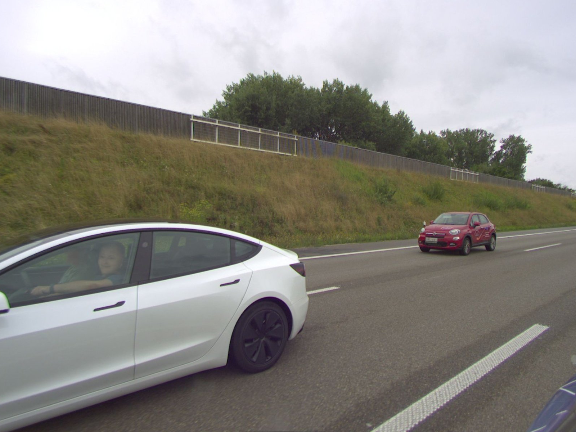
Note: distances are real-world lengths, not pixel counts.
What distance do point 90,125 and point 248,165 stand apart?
404 inches

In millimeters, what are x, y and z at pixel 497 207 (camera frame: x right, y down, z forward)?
(28232, -1136, 48410)

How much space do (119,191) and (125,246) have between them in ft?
53.5

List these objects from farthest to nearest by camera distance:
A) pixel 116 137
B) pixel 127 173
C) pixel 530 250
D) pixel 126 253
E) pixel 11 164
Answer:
pixel 116 137, pixel 127 173, pixel 11 164, pixel 530 250, pixel 126 253

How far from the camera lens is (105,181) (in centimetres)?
1748

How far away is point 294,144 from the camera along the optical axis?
3286 cm

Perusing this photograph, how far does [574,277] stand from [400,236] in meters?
14.0

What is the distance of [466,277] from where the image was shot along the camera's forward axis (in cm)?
852

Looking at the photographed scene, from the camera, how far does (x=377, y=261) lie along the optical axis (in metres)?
11.1

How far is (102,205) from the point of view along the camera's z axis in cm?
1596

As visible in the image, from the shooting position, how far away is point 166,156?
22.1m

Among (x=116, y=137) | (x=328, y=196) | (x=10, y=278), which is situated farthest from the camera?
(x=328, y=196)

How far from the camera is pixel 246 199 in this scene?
22.0 m

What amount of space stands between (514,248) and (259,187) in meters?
14.3

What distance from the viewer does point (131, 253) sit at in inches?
109

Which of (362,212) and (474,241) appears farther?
(362,212)

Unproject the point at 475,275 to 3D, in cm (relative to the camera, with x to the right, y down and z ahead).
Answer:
(450, 139, 864)

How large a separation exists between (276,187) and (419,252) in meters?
13.1

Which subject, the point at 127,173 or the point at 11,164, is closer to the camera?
the point at 11,164

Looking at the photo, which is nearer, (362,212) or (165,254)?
(165,254)

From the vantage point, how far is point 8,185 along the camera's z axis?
14.6m

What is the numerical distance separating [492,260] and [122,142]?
64.9 feet

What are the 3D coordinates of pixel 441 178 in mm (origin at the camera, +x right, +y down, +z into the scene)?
(20439, -4789, 47902)
